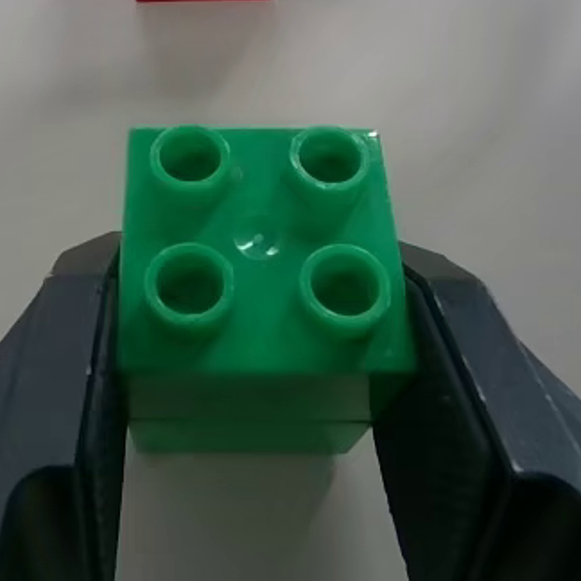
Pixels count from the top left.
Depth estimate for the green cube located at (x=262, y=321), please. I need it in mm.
approx. 72 millimeters
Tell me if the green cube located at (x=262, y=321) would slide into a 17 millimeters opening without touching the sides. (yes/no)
no
